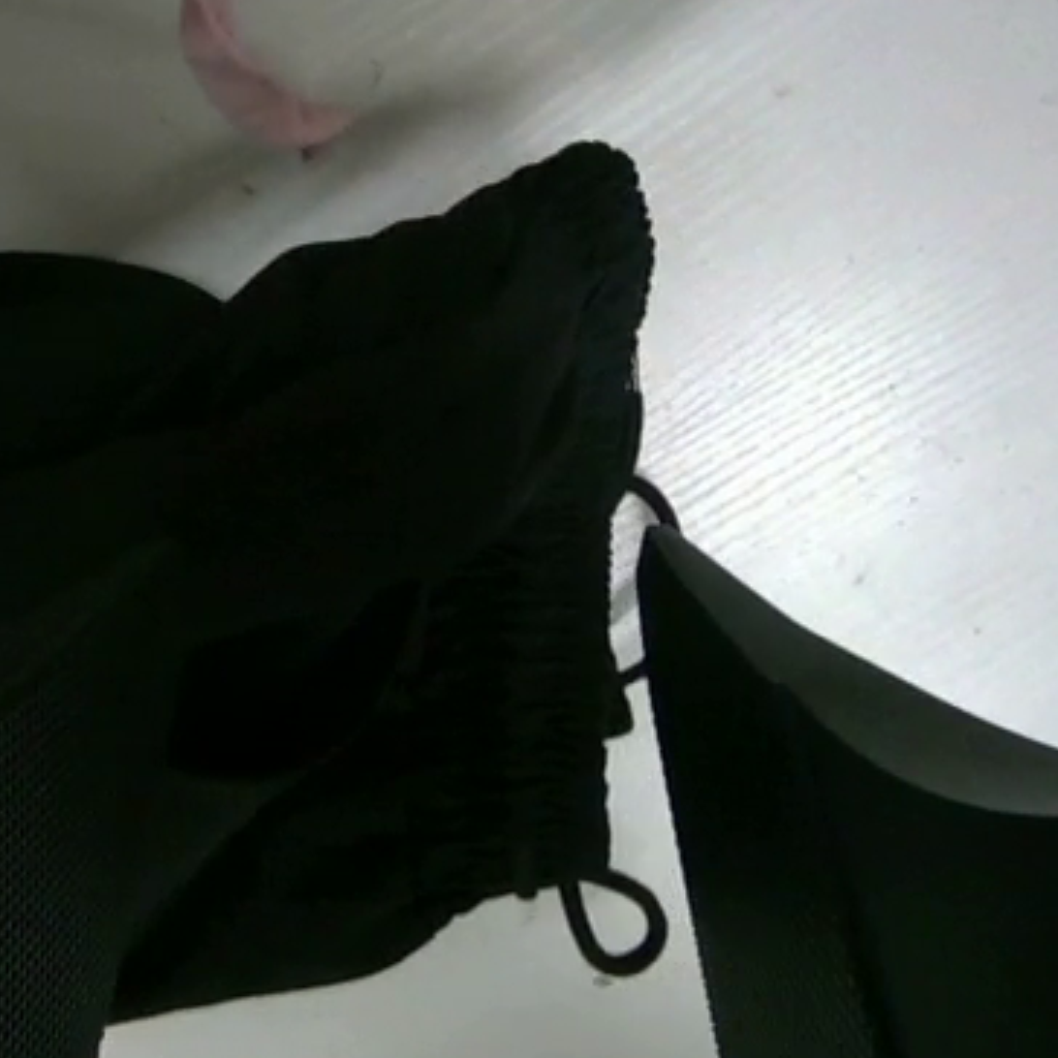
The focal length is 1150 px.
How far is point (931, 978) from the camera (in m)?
0.060
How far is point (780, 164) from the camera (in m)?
0.259
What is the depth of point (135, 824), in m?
0.126
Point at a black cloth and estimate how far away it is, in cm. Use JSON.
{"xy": [239, 768], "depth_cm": 22.9}
